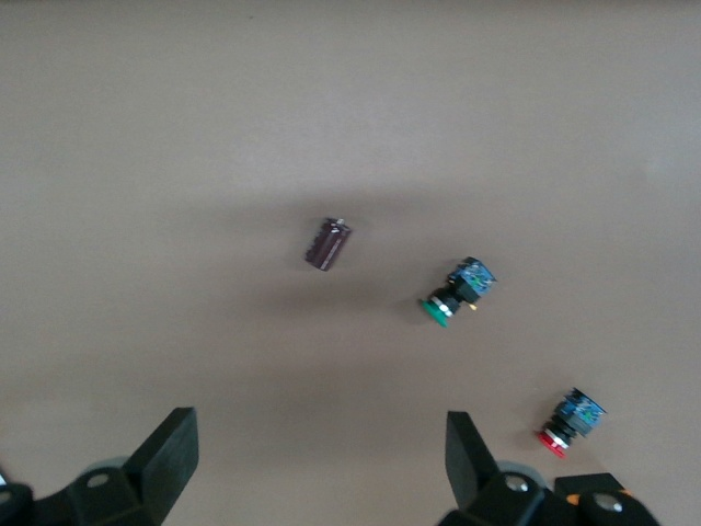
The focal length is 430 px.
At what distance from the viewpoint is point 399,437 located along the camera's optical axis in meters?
0.518

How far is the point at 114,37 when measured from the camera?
0.410 m

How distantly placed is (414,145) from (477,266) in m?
0.145

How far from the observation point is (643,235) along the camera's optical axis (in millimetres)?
479

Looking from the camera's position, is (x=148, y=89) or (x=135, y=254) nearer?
(x=148, y=89)

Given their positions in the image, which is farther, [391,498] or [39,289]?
[391,498]

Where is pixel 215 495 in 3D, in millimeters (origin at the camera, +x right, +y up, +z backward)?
(-171, -287, -522)

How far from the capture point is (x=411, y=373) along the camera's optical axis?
500 mm

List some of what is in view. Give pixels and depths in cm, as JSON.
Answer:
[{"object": "green button", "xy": [457, 292], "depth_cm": 45.9}, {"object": "small dark cylinder", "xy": [326, 244], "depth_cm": 43.9}, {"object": "red button", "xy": [570, 421], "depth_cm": 49.5}]

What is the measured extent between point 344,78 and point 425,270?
21.9 centimetres

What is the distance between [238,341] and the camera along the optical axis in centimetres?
48.1

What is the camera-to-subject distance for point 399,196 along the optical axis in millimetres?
456

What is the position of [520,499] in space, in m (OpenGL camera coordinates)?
(0.039, -0.055, -0.098)

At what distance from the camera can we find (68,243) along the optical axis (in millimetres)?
449

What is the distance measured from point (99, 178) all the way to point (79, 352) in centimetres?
19.8

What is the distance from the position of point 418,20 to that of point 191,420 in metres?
0.423

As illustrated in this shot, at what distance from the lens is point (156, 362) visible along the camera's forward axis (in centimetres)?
48.1

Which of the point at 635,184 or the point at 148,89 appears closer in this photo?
the point at 148,89
